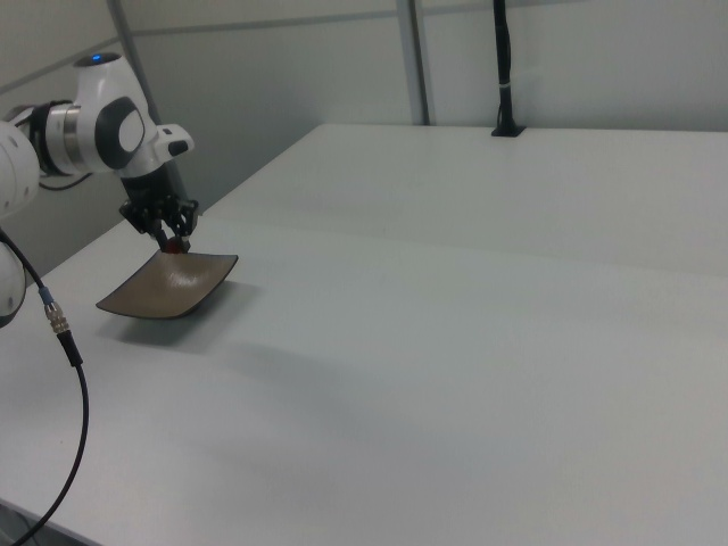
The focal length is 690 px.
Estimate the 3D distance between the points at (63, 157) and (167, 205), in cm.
22.0
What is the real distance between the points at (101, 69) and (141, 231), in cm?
31.4
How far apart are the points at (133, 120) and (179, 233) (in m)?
0.25
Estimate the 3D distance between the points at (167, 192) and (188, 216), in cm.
5.2
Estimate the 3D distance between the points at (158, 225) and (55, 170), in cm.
25.7
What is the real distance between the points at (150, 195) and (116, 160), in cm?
15.0
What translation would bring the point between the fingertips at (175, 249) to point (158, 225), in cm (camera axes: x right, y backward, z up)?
-2.4, 2.0, 4.1
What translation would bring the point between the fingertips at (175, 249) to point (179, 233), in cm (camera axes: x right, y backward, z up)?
1.8, 4.6, 2.6
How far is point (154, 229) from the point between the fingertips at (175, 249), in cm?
5.9
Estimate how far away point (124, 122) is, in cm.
96.3
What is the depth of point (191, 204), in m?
1.16
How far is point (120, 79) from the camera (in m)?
0.99
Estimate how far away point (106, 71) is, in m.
0.97
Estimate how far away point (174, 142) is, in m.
1.09
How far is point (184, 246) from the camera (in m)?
1.21
